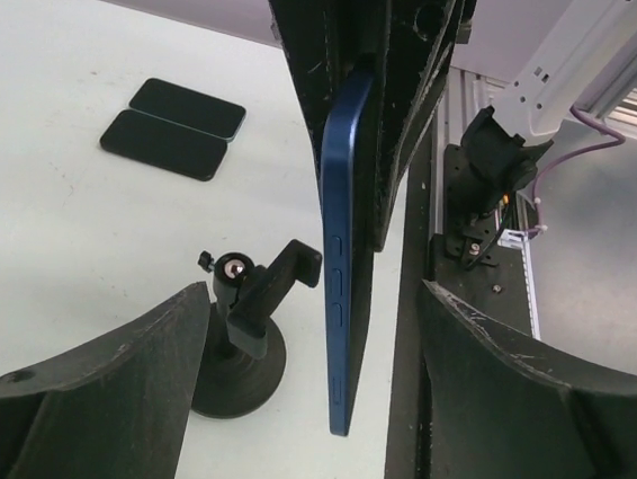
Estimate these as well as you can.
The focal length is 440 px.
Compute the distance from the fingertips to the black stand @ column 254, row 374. 29.2 cm.
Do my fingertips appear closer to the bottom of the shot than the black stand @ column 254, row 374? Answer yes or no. No.
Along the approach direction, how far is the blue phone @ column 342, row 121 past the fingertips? 2.6 cm.
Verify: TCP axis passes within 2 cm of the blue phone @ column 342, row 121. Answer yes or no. No.
